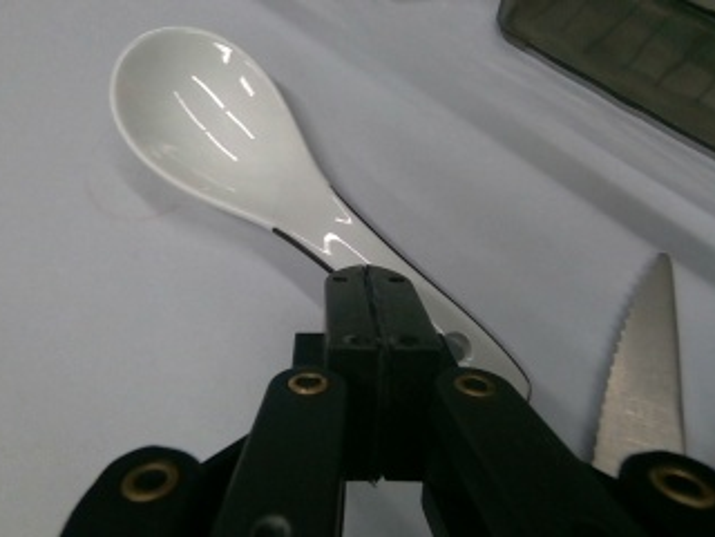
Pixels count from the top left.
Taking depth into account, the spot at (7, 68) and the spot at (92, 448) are six inches apart.
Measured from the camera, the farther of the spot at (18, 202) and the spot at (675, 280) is the spot at (18, 202).
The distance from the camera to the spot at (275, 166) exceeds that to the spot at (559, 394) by one inch.
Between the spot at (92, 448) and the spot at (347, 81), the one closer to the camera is the spot at (92, 448).
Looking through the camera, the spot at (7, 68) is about six inches away.
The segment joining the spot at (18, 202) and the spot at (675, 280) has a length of seven inches.
